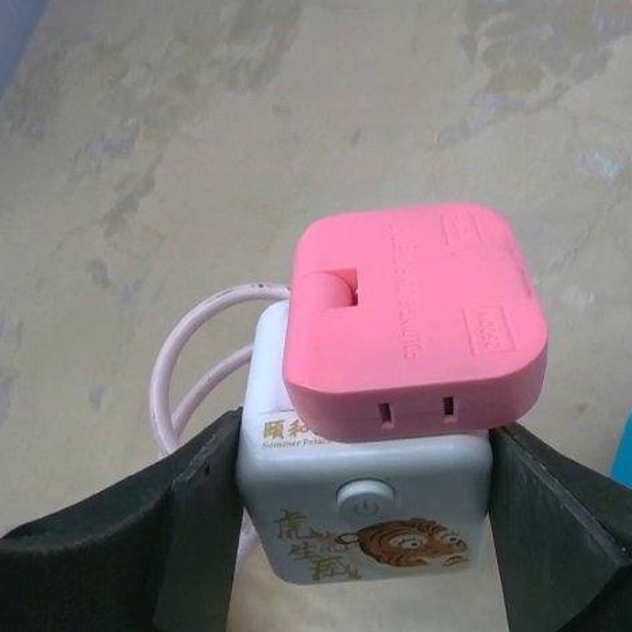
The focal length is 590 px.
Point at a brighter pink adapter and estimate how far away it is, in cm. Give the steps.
Position in the image: (417, 324)
Endpoints: (286, 334), (541, 309)
Apparent size = √((541 - 286)² + (334 - 309)²) = 256 px
True size ≈ 5.3 cm
Depth = focal length · true size / apparent size = 590 · 5.3 / 256 = 12.2 cm
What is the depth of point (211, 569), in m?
0.116
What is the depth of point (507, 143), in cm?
28.7
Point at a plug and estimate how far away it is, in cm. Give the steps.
Position in the image: (366, 509)
Endpoints: (241, 438), (490, 458)
Apparent size = √((490 - 241)² + (458 - 438)²) = 250 px
True size ≈ 5.3 cm
Depth = focal length · true size / apparent size = 590 · 5.3 / 250 = 12.5 cm
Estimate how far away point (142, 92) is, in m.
0.467
